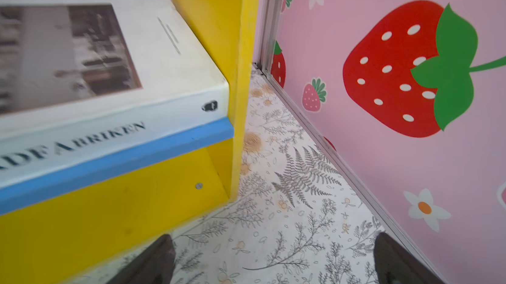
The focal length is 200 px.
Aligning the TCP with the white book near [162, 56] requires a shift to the left.
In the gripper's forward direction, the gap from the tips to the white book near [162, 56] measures 12.9 cm.
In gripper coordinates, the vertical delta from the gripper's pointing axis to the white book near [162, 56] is 6.1 cm up.
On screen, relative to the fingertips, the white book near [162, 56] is higher.
